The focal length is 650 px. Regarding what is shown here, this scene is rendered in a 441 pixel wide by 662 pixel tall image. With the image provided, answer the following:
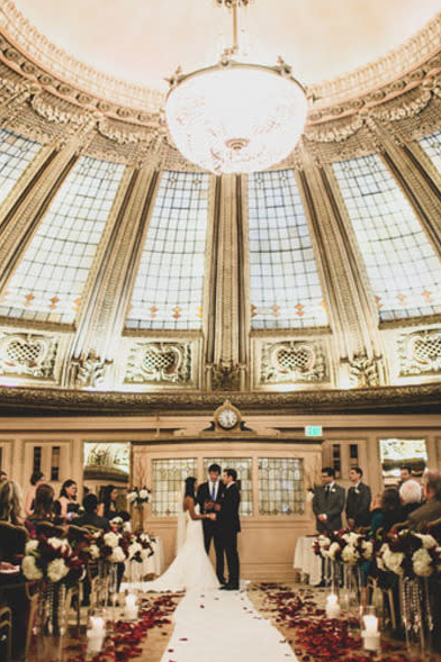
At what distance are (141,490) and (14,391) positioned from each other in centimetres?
602

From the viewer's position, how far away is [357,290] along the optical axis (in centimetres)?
1786

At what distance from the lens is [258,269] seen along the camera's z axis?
18695mm

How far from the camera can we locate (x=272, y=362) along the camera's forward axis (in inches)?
735

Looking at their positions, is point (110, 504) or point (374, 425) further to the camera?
point (374, 425)

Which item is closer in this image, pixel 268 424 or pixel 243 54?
pixel 243 54

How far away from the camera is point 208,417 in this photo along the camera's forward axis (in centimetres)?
1784

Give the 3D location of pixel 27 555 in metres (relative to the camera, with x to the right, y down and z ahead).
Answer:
(-1.37, 1.60, 4.55)

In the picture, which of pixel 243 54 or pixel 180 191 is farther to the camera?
pixel 180 191

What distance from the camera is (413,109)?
48.6 ft

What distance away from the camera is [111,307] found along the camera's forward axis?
18.1m

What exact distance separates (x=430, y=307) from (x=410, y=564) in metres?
13.9

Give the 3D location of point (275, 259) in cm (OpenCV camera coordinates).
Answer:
(156, -206, 1858)

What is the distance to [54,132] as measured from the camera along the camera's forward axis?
51.0 feet

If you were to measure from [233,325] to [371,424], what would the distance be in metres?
4.71

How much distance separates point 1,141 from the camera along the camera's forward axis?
50.7 ft

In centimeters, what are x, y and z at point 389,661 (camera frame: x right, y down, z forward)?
(130, 254, 494)

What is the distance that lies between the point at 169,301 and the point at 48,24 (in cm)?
807

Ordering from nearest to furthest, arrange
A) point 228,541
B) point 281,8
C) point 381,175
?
point 228,541
point 281,8
point 381,175

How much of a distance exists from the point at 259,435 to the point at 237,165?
17.6 feet

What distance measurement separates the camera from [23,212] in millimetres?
16440

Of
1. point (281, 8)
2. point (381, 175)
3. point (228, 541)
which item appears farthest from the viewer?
point (381, 175)

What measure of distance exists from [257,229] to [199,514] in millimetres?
9711
